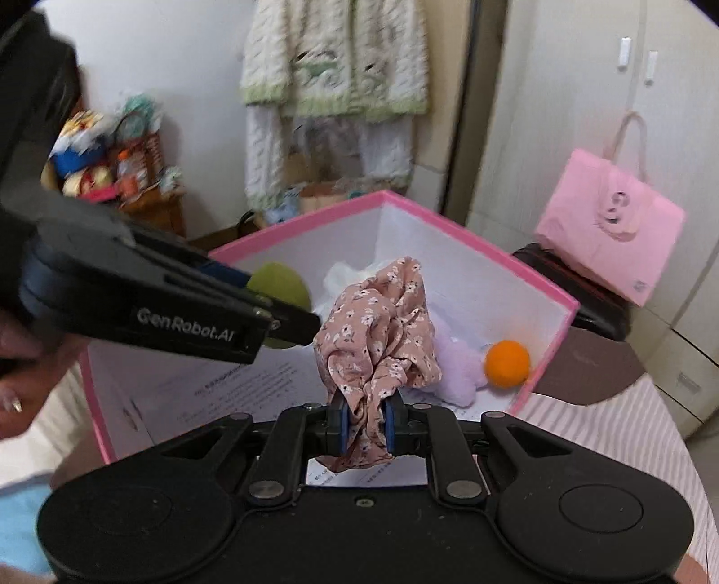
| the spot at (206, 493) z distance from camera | 5.2 centimeters |
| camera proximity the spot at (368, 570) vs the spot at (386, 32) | the spot at (368, 570) |
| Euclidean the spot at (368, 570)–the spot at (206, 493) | 3.3 centimeters |
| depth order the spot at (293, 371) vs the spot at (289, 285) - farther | the spot at (293, 371) |
